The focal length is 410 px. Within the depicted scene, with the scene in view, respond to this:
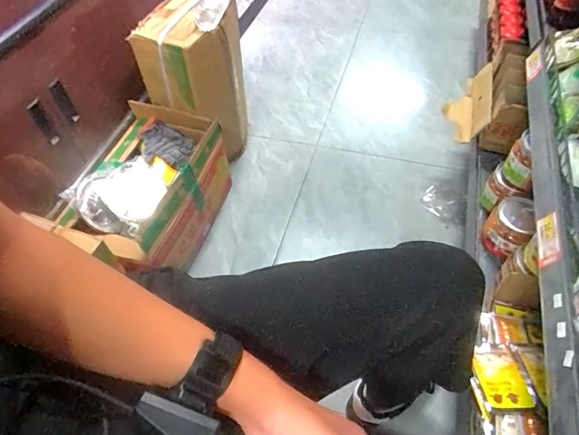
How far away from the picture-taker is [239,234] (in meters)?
1.215

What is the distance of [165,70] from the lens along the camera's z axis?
1056 millimetres

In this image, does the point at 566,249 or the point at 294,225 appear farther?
the point at 294,225

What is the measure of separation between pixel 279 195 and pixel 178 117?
1.240 ft

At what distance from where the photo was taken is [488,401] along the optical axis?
655 millimetres

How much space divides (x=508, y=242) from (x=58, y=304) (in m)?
0.811

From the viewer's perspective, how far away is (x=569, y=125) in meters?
0.694

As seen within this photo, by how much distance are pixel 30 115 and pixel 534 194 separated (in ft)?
3.611

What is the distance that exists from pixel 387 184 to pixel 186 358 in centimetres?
102.9

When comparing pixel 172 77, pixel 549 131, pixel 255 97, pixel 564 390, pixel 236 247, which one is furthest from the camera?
pixel 255 97

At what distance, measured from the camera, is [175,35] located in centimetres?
102.0

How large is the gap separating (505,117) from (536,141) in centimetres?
17.0

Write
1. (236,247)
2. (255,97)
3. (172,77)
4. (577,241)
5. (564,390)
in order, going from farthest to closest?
1. (255,97)
2. (236,247)
3. (172,77)
4. (577,241)
5. (564,390)

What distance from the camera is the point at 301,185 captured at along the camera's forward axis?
1313 mm

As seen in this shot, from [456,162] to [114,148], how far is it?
39.59 inches

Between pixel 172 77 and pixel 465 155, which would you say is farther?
pixel 465 155

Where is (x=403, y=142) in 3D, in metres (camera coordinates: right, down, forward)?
(0.386, -0.254, 1.400)

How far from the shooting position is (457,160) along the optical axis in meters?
1.285

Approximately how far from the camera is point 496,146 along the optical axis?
3.344ft

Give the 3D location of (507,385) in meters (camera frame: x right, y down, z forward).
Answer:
(0.353, 0.271, 0.668)

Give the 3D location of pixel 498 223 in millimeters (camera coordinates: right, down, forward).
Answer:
(439, 13, 865)

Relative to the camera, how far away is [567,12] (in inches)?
34.80

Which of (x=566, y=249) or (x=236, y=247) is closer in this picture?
(x=566, y=249)
